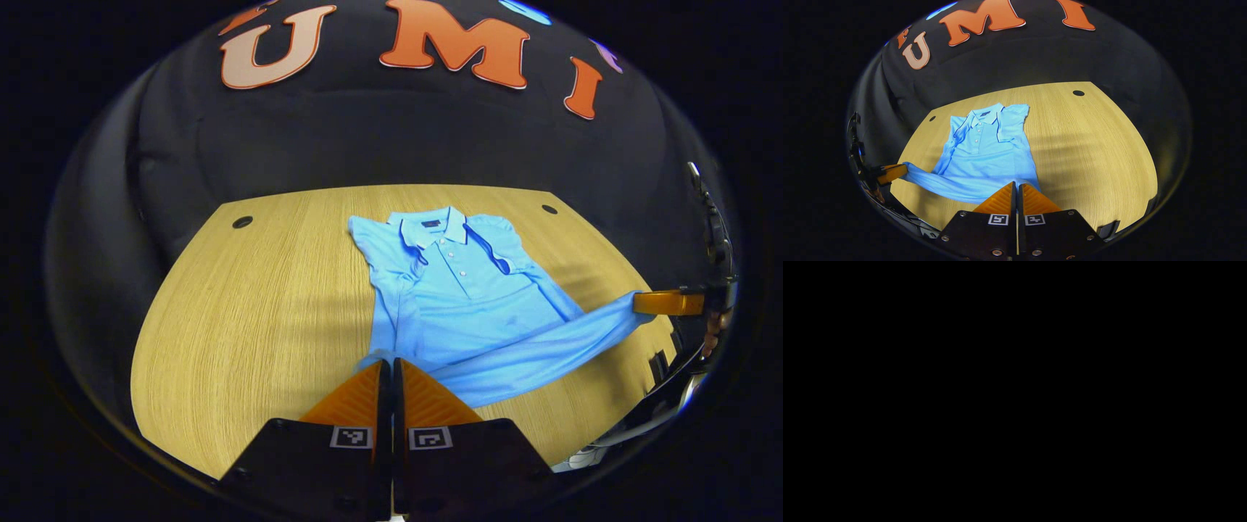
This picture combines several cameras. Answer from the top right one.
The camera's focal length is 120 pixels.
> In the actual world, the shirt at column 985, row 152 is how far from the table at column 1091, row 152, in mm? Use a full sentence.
In the real scene, the shirt at column 985, row 152 and the table at column 1091, row 152 are separated by 271 mm, point to point.
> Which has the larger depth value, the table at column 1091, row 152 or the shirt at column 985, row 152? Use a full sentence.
Between the table at column 1091, row 152 and the shirt at column 985, row 152, the more distant from the lens is the shirt.
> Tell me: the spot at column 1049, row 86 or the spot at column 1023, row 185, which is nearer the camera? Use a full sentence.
Checking the spot at column 1049, row 86 against the spot at column 1023, row 185, the one with less depth is the spot at column 1023, row 185.
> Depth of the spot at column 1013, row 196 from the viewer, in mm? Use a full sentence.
In camera coordinates, the spot at column 1013, row 196 has a depth of 104 mm.
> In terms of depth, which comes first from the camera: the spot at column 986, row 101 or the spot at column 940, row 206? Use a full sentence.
Of the spot at column 940, row 206 and the spot at column 986, row 101, the one nearer the lens is the spot at column 940, row 206.
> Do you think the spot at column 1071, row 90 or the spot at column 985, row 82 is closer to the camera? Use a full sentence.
Of the two, the spot at column 1071, row 90 and the spot at column 985, row 82, the one nearest the camera is the spot at column 1071, row 90.
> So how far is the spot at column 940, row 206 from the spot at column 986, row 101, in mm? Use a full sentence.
The straight-line distance between the spot at column 940, row 206 and the spot at column 986, row 101 is 512 mm.
